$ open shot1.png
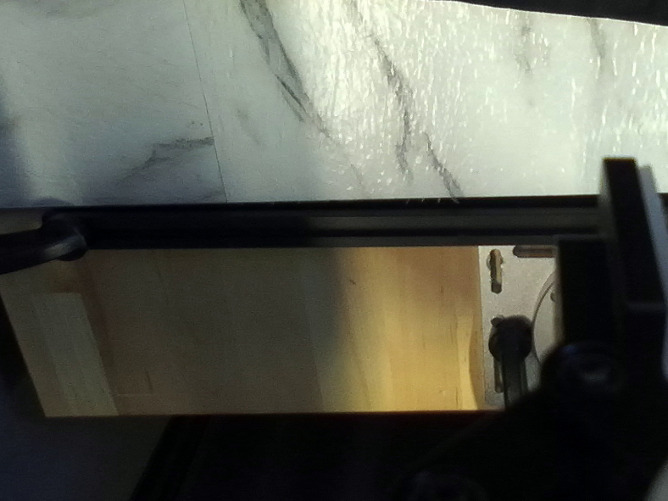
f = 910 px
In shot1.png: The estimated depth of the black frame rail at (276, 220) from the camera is 0.519 m.
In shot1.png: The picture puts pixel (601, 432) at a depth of 0.097 m.
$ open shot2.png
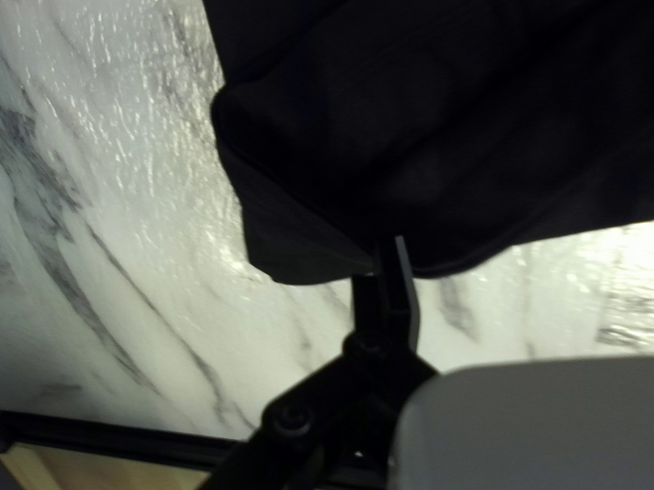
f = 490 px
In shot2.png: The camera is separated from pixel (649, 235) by 0.193 m.
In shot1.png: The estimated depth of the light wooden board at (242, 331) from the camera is 0.588 m.
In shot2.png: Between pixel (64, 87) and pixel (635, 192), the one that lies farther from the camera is pixel (64, 87).
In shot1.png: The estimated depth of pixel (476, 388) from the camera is 0.581 m.
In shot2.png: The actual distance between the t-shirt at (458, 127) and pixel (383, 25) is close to 0.044 m.
